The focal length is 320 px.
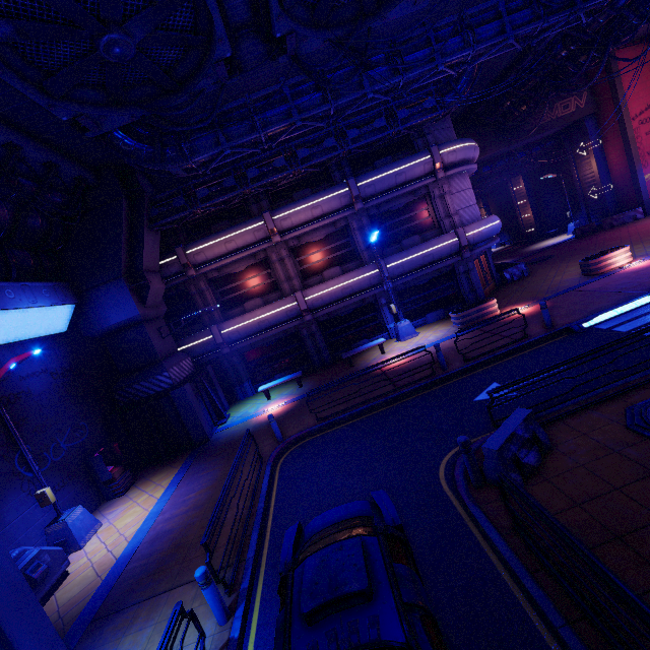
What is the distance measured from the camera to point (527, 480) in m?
6.19

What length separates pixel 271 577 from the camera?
258 inches

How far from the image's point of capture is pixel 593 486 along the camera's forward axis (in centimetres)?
556

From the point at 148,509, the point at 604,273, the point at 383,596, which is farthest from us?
the point at 604,273

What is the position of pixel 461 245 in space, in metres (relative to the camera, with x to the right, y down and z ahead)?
(7.71, -4.50, 18.34)

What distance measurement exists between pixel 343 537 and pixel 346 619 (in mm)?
1137

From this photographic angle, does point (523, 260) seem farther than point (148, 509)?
Yes

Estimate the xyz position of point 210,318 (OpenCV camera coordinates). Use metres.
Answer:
(-6.64, -0.38, 18.89)

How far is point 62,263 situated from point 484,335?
61.2 feet

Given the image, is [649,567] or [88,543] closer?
[649,567]

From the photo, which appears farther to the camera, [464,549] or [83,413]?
[83,413]

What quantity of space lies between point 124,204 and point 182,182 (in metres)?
4.88

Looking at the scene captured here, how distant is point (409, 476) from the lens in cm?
783

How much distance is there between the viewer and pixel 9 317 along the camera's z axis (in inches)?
438

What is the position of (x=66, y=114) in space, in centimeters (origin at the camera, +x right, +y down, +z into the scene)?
(-688, -561, 865)

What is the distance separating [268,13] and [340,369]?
46.8 ft

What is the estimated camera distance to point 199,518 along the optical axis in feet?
30.1

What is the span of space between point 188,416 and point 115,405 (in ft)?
12.9

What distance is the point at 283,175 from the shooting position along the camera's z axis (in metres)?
15.1

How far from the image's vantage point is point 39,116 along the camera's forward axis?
9930 mm

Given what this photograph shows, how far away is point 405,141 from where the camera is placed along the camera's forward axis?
18.8 metres

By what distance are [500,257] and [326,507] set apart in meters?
34.7

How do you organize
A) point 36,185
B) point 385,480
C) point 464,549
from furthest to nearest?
1. point 36,185
2. point 385,480
3. point 464,549
